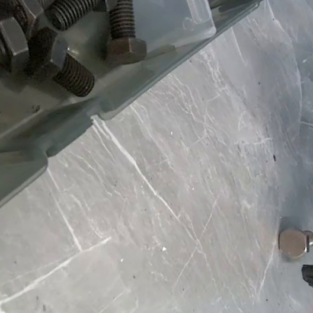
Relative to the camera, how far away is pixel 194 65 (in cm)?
28.7

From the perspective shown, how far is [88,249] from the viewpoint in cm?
21.0

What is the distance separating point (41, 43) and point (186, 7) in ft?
0.255

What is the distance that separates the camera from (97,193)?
0.712 feet

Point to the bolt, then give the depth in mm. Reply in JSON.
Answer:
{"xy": [295, 242], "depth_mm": 364}

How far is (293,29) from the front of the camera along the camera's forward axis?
1.358ft

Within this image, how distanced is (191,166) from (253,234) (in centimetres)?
9.7

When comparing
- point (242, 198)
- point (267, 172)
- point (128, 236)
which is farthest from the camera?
point (267, 172)

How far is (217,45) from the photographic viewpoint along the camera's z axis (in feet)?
1.015

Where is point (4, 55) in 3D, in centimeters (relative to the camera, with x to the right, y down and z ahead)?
(-6.2, -3.8, 16.0)

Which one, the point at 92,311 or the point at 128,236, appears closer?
the point at 92,311

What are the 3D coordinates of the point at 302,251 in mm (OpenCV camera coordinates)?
(129, 80, 363)

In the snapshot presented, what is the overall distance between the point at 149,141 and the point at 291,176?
199 mm

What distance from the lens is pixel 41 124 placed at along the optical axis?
0.189 metres

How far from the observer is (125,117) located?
0.773 feet

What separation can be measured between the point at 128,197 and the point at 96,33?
0.291ft

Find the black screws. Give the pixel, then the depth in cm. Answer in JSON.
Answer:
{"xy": [41, 34], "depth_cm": 17.6}

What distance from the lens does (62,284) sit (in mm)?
197

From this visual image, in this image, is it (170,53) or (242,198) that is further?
(242,198)
